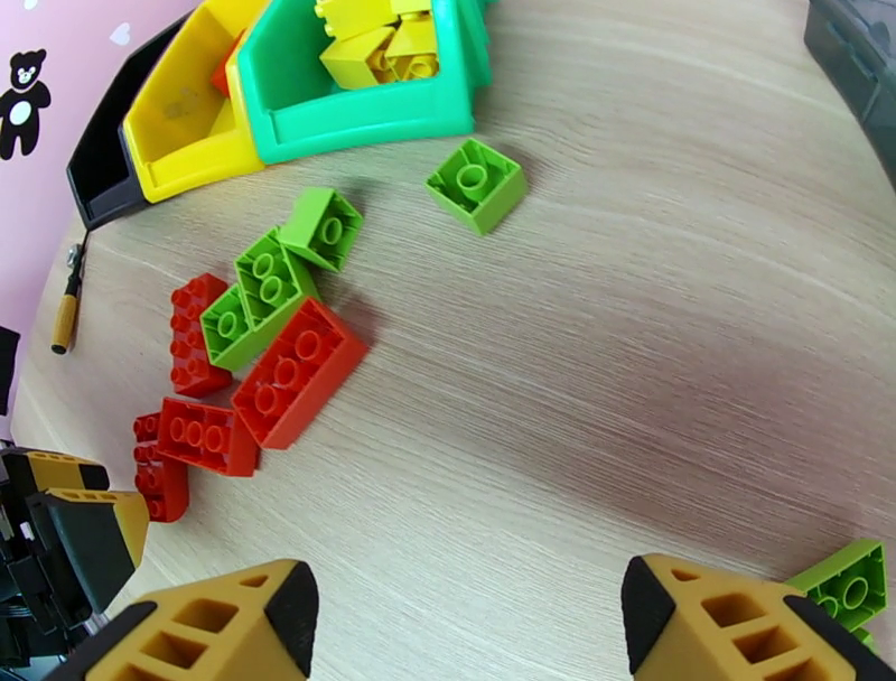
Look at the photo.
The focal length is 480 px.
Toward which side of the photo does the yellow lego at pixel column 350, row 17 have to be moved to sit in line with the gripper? Right
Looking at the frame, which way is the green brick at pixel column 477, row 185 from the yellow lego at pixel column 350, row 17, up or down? Down
